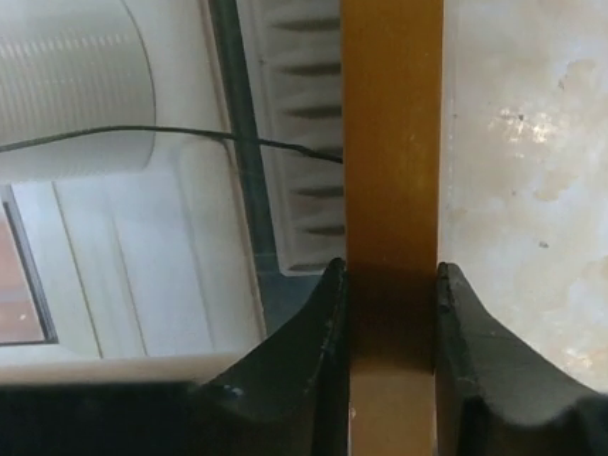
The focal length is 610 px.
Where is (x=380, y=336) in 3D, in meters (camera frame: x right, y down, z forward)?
(0.018, 0.025, 0.139)

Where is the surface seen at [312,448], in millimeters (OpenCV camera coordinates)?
(1, 28, 80)

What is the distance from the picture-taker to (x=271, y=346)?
9.9 cm

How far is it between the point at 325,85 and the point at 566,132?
0.197 ft

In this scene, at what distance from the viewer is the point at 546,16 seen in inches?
5.23

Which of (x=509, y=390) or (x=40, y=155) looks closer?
(x=509, y=390)

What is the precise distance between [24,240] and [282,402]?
0.399 feet

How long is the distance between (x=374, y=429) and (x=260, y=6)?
10.3 cm

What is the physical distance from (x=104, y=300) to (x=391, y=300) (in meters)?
0.083

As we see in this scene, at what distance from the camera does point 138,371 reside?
184 mm

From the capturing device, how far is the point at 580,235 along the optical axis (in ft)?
0.496

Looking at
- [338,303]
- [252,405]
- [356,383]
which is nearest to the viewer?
[252,405]

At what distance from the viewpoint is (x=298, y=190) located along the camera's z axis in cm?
15.5

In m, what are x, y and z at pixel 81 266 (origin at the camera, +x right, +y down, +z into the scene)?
(-0.058, 0.010, 0.173)

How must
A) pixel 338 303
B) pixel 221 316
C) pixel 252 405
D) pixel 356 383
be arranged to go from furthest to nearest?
pixel 221 316, pixel 356 383, pixel 338 303, pixel 252 405

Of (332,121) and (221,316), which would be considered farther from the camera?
(221,316)

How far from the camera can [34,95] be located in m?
0.157

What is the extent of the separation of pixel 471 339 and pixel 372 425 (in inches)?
2.21

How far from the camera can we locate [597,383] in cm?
16.7

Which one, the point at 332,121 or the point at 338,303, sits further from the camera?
the point at 332,121

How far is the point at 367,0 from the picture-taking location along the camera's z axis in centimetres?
11.5

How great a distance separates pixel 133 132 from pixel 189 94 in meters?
0.017

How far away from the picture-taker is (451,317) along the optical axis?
0.370 feet
